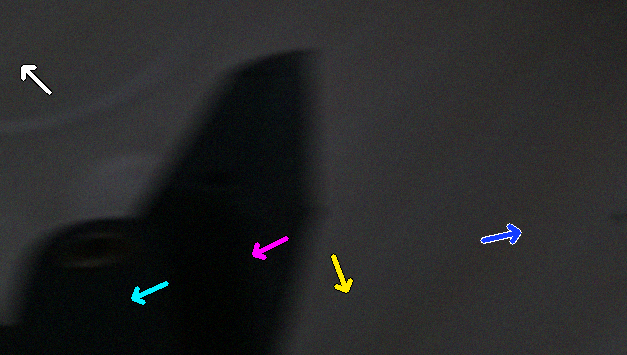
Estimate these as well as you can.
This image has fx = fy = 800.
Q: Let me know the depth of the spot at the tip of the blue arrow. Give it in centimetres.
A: 22.9 centimeters
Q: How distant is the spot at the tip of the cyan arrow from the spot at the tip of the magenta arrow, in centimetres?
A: 1.4 centimeters
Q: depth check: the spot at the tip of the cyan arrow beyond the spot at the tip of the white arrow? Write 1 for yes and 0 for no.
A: 0
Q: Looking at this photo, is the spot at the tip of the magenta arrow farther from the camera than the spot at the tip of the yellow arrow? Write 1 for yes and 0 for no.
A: 0
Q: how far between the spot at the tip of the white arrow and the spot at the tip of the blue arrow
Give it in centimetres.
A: 13.8 centimeters
